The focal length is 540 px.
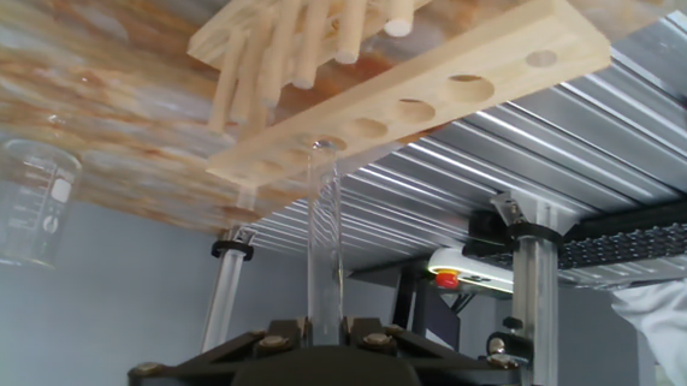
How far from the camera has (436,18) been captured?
297 millimetres

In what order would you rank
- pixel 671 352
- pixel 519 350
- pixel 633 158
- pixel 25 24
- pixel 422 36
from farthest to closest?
pixel 671 352
pixel 519 350
pixel 633 158
pixel 25 24
pixel 422 36

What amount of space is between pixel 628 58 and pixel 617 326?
59.02 inches

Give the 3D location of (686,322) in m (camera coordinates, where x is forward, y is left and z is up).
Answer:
(1.032, -0.639, -0.242)

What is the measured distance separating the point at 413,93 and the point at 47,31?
281mm

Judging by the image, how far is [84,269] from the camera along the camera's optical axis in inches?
35.89

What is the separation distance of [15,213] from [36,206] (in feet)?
0.067

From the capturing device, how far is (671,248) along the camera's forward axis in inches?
21.86

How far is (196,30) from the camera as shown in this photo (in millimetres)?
339

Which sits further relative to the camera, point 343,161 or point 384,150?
point 343,161

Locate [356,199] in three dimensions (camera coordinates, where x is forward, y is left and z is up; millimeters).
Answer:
(611, -15, -7)

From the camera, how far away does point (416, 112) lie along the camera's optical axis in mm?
232

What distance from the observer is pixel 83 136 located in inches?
21.26

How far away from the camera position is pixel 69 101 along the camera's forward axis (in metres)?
0.466

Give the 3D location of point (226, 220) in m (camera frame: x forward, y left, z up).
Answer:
(0.783, 0.168, -0.040)

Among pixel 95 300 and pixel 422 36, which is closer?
pixel 422 36

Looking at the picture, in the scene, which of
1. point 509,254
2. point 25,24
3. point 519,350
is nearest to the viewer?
point 25,24

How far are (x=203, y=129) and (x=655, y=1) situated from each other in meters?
0.355

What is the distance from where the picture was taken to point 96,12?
1.098ft

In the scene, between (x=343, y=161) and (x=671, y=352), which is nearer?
(x=343, y=161)

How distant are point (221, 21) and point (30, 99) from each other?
257 mm

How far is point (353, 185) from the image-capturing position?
0.575 meters

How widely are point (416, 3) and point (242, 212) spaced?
0.503 meters
